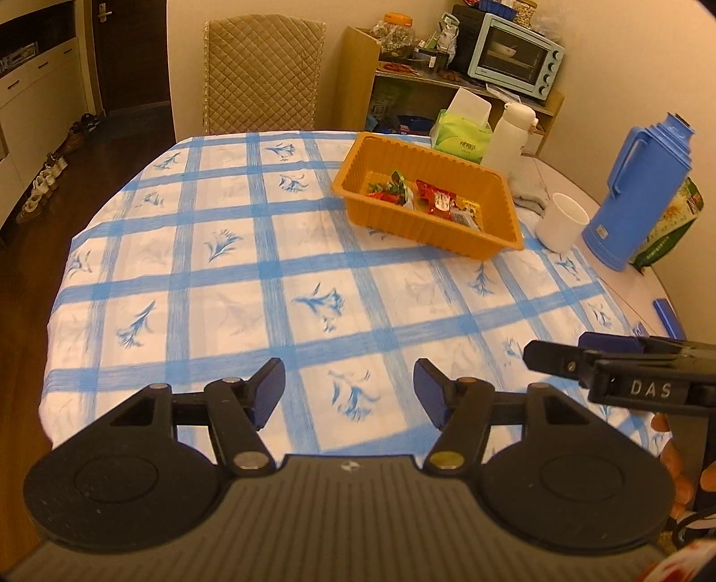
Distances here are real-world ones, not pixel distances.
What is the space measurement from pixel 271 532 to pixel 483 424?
56 millimetres

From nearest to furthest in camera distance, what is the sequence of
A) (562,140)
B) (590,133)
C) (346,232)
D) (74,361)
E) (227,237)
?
(74,361), (227,237), (346,232), (590,133), (562,140)

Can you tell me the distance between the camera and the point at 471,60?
3.349 feet

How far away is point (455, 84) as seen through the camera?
1023 millimetres

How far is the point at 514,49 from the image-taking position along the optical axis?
3.273 ft

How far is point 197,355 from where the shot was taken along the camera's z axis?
0.32 metres

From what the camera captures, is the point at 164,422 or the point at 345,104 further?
the point at 345,104

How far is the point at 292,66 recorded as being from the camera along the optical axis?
3.337 ft

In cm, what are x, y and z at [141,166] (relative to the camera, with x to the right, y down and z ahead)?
(-132.9, -74.7, 174.0)

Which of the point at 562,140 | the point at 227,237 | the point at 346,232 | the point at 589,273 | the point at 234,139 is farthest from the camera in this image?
the point at 562,140

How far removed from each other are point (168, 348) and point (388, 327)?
0.809ft

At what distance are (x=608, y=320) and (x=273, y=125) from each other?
4.030 feet

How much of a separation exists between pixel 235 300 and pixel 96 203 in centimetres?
180.5

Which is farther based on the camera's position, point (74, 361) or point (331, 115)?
point (331, 115)

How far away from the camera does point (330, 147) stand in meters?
0.62

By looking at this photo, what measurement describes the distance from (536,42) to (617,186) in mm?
949

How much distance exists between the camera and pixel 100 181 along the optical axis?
1608 mm

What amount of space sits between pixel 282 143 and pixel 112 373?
19.90 inches

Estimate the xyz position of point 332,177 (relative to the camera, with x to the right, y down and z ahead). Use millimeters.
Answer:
(-29, -180, 550)

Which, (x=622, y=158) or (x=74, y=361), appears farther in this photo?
(x=622, y=158)

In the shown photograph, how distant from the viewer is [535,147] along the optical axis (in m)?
1.29

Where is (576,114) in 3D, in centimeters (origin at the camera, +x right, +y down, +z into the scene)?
(97.3, -72.0, 104.6)

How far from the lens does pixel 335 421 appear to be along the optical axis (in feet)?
0.98
